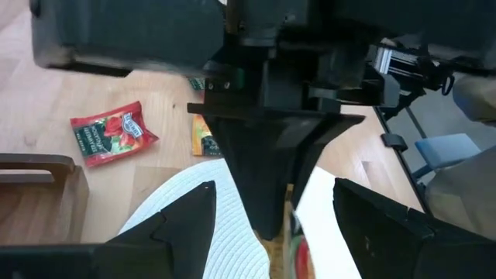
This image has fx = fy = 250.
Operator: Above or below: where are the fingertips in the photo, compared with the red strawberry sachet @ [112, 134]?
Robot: Below
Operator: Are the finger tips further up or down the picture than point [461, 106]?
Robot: Down
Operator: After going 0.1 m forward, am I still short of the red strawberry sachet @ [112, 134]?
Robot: Yes
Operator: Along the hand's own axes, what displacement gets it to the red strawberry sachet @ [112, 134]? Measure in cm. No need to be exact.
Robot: Left 16 cm, down 3 cm and forward 16 cm
